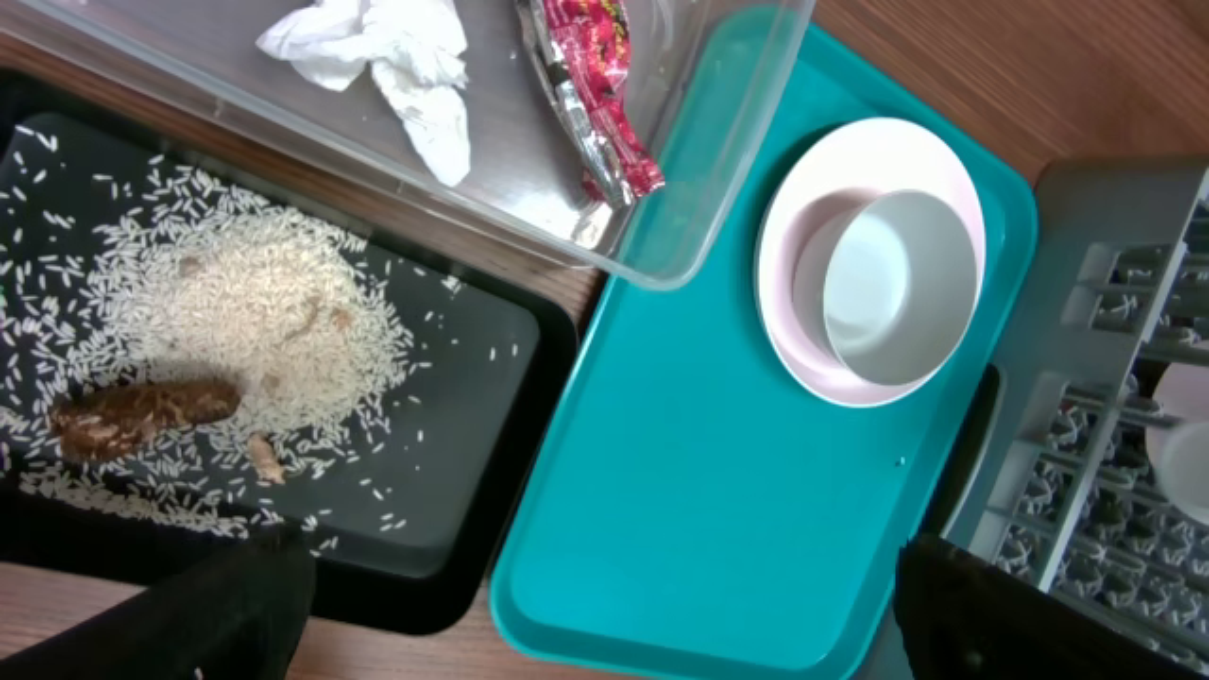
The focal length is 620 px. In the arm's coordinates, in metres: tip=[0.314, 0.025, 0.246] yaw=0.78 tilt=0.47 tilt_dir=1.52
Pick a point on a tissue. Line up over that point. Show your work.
Tissue: at (401, 36)
Where the gripper would land: (440, 340)
Error right in the picture ≈ -0.016 m
Error up in the picture ≈ 0.137 m
Picture right, in the arm's axes = (cos(yaw), sin(yaw)) = (cos(0.78), sin(0.78)) = (0.711, 0.703)
Picture up, in the arm's axes = (-sin(yaw), cos(yaw)) = (-0.703, 0.711)
Move = error right * picture right + error up * picture up = -0.016 * (0.711, 0.703) + 0.137 * (-0.703, 0.711) = (-0.108, 0.086) m
Goal = tip + move = (0.314, 0.025) + (-0.108, 0.086) = (0.206, 0.111) m
Length of the move = sqrt((-0.108)^2 + 0.086^2) = 0.138 m
Lined up before the move (within 0.02 m)? 0.138 >= 0.02, so no
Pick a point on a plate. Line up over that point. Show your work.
Plate: at (879, 157)
Where the gripper would land: (440, 340)
Error right in the picture ≈ 0.279 m
Error up in the picture ≈ 0.109 m
Picture right, in the arm's axes = (cos(yaw), sin(yaw)) = (cos(0.78), sin(0.78)) = (0.711, 0.703)
Picture up, in the arm's axes = (-sin(yaw), cos(yaw)) = (-0.703, 0.711)
Move = error right * picture right + error up * picture up = 0.279 * (0.711, 0.703) + 0.109 * (-0.703, 0.711) = (0.122, 0.274) m
Goal = tip + move = (0.314, 0.025) + (0.122, 0.274) = (0.436, 0.299) m
Length of the move = sqrt(0.122^2 + 0.274^2) = 0.300 m
Lined up before the move (within 0.02 m)? 0.300 >= 0.02, so no
